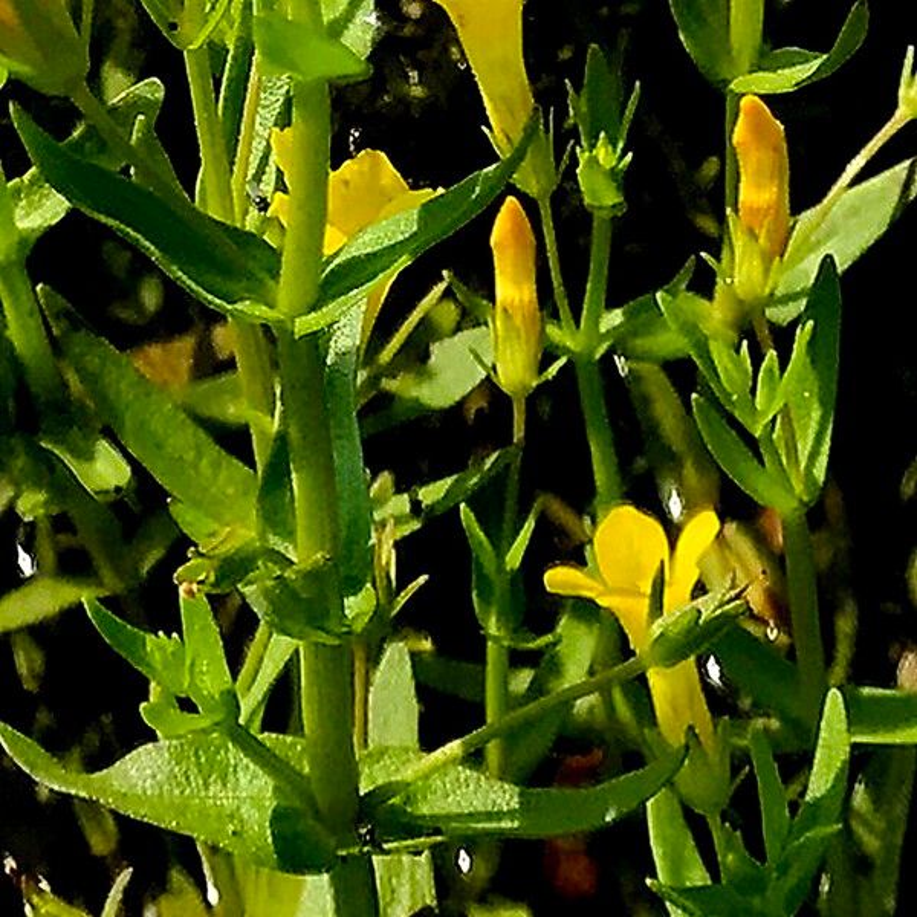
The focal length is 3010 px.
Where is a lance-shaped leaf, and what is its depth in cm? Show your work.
Pixel: (511, 801)
Endpoints: (379, 807), (673, 777)
Span in the image = √((673 - 379)² + (807 - 777)²) = 296 px
Actual span ≈ 1.8 cm
Depth = focal length · actual span / span in the image = 3010 · 1.8 / 296 = 18.3 cm
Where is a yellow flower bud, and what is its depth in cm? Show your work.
Pixel: (515, 301)
Endpoints: (511, 197), (518, 396)
Span in the image = √((518 - 511)² + (396 - 197)²) = 199 px
Actual span ≈ 1.3 cm
Depth = focal length · actual span / span in the image = 3010 · 1.3 / 199 = 19.7 cm
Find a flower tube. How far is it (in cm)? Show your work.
Pixel: (630, 601)
Endpoints: (618, 506), (709, 751)
Span in the image = √((709 - 618)² + (751 - 506)²) = 261 px
Actual span ≈ 1.7 cm
Depth = focal length · actual span / span in the image = 3010 · 1.7 / 261 = 19.6 cm
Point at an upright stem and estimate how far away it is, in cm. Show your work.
Pixel: (317, 482)
Endpoints: (294, 0), (340, 910)
Span in the image = √((340 - 294)² + (910 - 0)²) = 911 px
Actual span ≈ 5.2 cm
Depth = focal length · actual span / span in the image = 3010 · 5.2 / 911 = 17.2 cm
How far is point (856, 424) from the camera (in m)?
0.232
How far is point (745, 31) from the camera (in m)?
0.204
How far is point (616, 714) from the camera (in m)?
0.212
